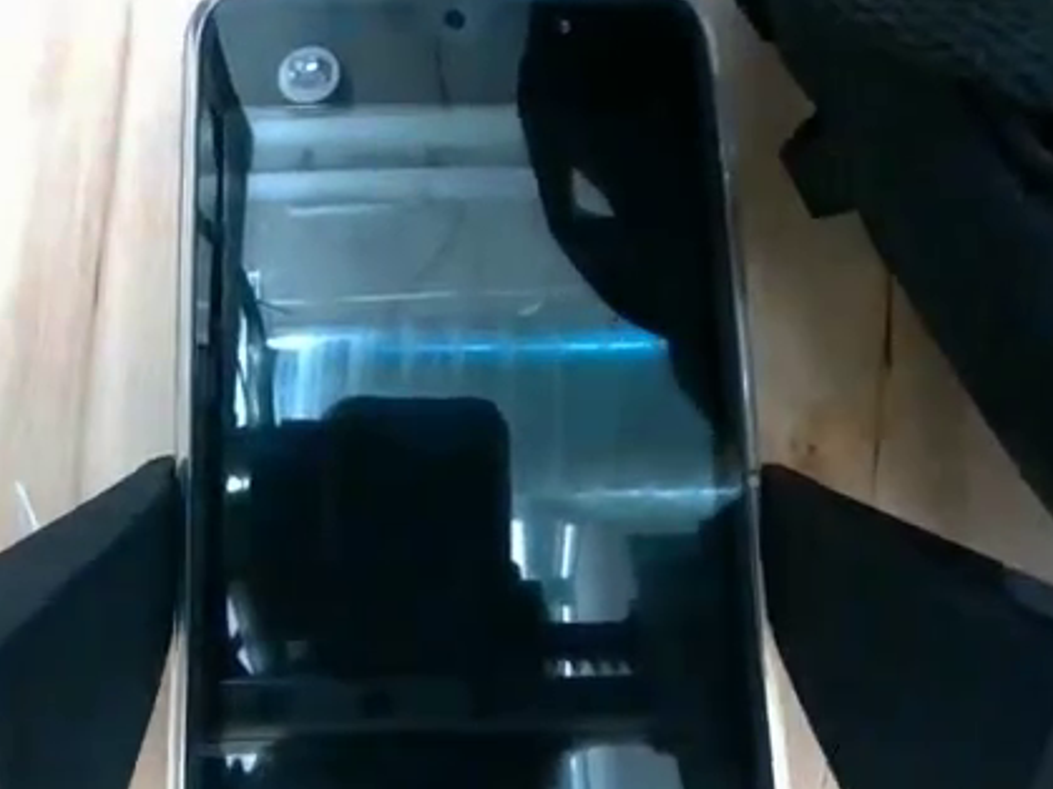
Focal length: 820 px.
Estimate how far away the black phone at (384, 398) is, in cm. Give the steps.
Physical size ≈ 7.3 cm
Endpoints: (187, 398), (750, 398)
Apparent size = 750 - 187 = 563 px
Distance from the camera = focal length × physical size / apparent size = 820 × 7.3 / 563 = 10.6 cm
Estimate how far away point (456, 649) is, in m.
0.102
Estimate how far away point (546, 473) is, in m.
0.106
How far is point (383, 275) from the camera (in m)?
0.110
